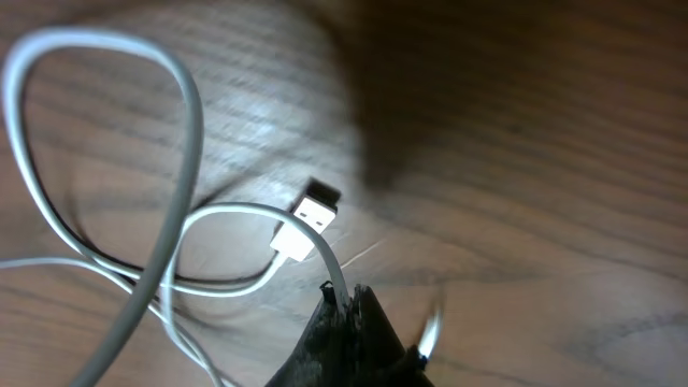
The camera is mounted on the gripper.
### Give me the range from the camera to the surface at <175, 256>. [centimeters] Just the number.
13.3

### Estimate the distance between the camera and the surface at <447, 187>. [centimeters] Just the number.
11.2

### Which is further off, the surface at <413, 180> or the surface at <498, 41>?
surface at <413, 180>

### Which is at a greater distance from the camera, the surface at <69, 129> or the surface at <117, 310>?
surface at <117, 310>

